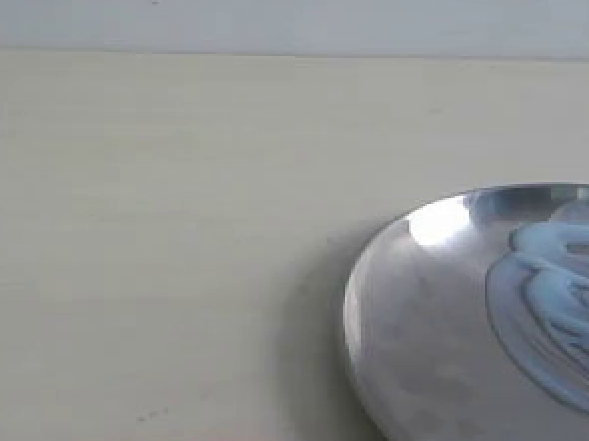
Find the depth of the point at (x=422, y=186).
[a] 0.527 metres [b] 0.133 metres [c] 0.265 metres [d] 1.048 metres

a

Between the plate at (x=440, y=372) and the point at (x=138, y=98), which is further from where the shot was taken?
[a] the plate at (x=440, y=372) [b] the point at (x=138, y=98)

b

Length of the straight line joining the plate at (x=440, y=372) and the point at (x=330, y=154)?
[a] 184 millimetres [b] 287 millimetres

a

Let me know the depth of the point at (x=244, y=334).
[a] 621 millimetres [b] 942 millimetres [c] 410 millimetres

c

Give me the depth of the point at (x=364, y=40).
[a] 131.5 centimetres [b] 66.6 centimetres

b

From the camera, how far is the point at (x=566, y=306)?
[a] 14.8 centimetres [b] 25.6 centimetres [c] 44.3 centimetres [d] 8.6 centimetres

c

